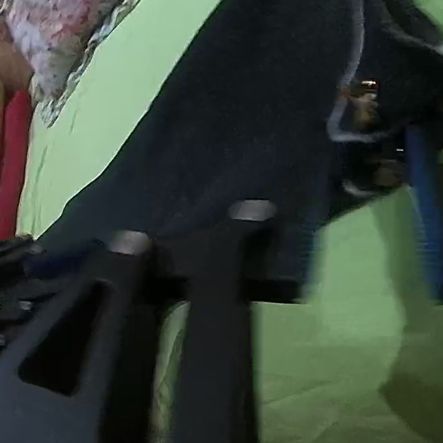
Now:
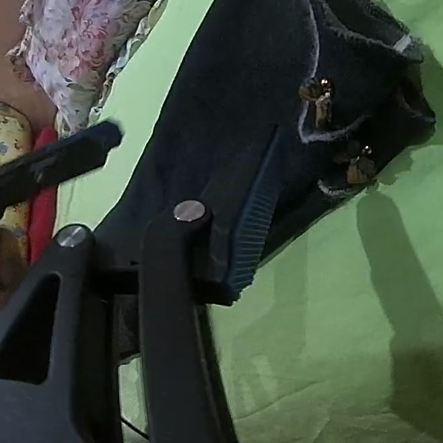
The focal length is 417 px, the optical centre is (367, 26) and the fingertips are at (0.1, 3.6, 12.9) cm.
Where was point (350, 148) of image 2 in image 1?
[385, 149]
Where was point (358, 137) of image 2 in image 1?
[396, 139]
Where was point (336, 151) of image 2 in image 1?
[369, 152]
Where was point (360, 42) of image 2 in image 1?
[413, 45]
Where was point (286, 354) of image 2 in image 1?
[295, 352]
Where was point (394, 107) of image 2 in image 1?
[433, 111]
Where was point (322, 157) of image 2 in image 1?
[351, 156]
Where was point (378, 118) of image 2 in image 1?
[417, 121]
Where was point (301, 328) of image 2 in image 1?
[314, 328]
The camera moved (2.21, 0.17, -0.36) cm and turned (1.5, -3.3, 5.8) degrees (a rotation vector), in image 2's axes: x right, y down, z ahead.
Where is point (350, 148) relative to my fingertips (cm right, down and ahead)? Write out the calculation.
Match in image 1: (385, 149)
Lens distortion: small
Corrected for the turn = (385, 149) rotated by (-1.5, 3.3, -5.8) degrees = (422, 158)
Parallax in x = 422 - 350 = 72 px
Pixels from centre = 422 - 367 = 55 px
Depth = (focal length · move right - pixels from centre · move ahead) / parallax = (417 · 2.21 - 55 · (-0.36)) / 72 = (921.57 - (-19.8)) / 72 = 941.37 / 72 = 13.1 cm
Right of the camera ≈ -0.5 cm
Down from the camera ≈ 4.0 cm
Offset = (right, down, depth) - fingertips = (-0.5, 4.0, 13.1) - (0.1, 3.6, 12.9) = (-0.6, 0.4, 0.2) cm
Would the fingertips close on that exact spot? yes
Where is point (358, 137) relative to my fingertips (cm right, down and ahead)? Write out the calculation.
Match in image 1: (396, 139)
Lens distortion: small
Corrected for the turn = (396, 139) rotated by (-1.5, 3.3, -5.8) degrees = (433, 147)
Parallax in x = 433 - 358 = 75 px
Pixels from centre = 433 - 367 = 66 px
Depth = (focal length · move right - pixels from centre · move ahead) / parallax = (417 · 2.21 - 66 · (-0.36)) / 75 = (921.57 - (-23.76)) / 75 = 945.33 / 75 = 12.6 cm
Right of the camera = (x - centre x) · depth / focal length = (358 - 367) · 12.6 / 417 = -0.3 cm
Down from the camera = (y - centre y) · depth / focal length = (137 - 26) · 12.6 / 417 = 3.4 cm
Offset = (right, down, depth) - fingertips = (-0.3, 3.4, 12.6) - (0.1, 3.6, 12.9) = (-0.4, -0.2, -0.3) cm
Would the fingertips close on that exact spot? yes
